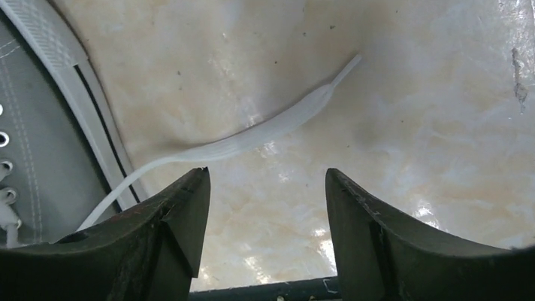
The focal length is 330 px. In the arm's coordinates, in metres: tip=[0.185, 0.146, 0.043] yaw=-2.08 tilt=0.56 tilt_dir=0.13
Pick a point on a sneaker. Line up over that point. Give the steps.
Sneaker: pixel (42, 162)
Spot straight below the gripper: (286, 145)
Error right in the image ≈ -0.130 m
Error up in the image ≈ -0.013 m
Image right, in the arm's axes = (cos(yaw), sin(yaw)) = (cos(-2.08), sin(-2.08)) = (-0.487, -0.873)
Image up, in the arm's axes = (-sin(yaw), cos(yaw)) = (0.873, -0.487)
Move = error right × image right + error up × image up = -0.130 × (-0.487, -0.873) + (-0.013) × (0.873, -0.487) = (0.052, 0.120) m
Target = tip + move = (0.185, 0.146) + (0.052, 0.120) = (0.237, 0.266) m
Length of the move = √(0.052² + 0.120²) = 0.131 m
Lined up already (within 0.02 m)? 0.131 ≥ 0.02, so no
